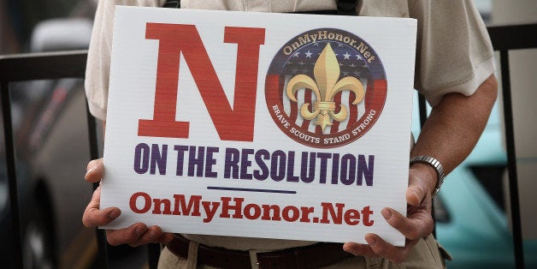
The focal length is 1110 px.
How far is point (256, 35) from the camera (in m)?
1.807
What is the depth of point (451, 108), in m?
2.035
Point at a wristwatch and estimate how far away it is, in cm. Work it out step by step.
Location: (434, 166)
Edge pixels: (421, 155), (441, 186)
Span in the image = √((441 - 421)² + (186 - 155)²) = 37 px
Real span ≈ 6.5 cm
Distance from the camera = focal length · real span / span in the image = 1110 · 6.5 / 37 = 195.0 cm
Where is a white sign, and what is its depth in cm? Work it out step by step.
Location: (260, 122)
Edge pixels: (109, 119), (409, 127)
Span in the image = √((409 - 109)² + (127 - 119)²) = 300 px
Real span ≈ 48.8 cm
Distance from the camera = focal length · real span / span in the image = 1110 · 48.8 / 300 = 180.6 cm
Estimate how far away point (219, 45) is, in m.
1.812
